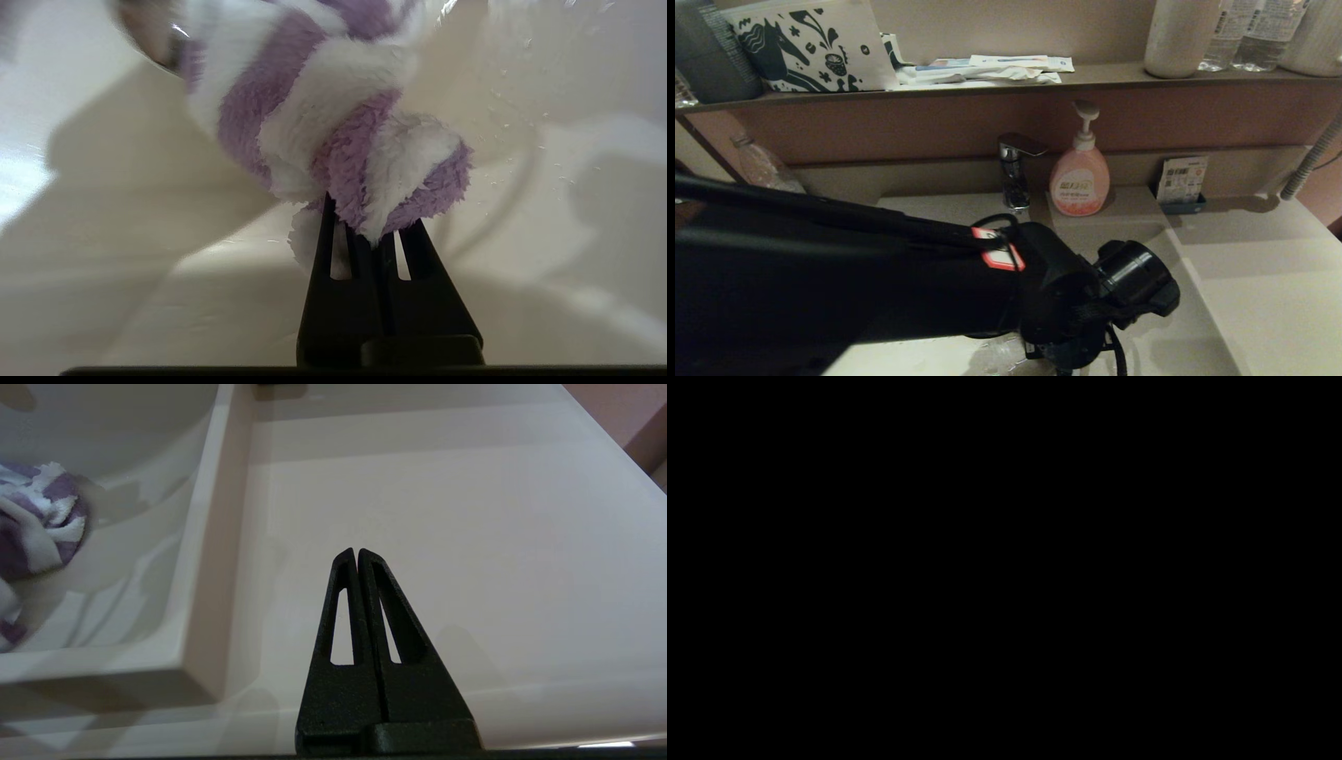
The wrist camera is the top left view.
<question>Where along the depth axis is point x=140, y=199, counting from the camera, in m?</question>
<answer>The depth is 0.213m.</answer>
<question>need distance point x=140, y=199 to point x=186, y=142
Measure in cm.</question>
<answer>approx 4.9cm</answer>
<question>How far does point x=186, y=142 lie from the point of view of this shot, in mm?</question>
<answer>Point x=186, y=142 sits about 204mm away.</answer>
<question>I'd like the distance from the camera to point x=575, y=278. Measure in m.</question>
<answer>Roughly 0.222m.</answer>
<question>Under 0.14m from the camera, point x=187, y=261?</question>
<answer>Nope</answer>
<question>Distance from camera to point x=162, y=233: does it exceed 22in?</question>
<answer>Nope</answer>
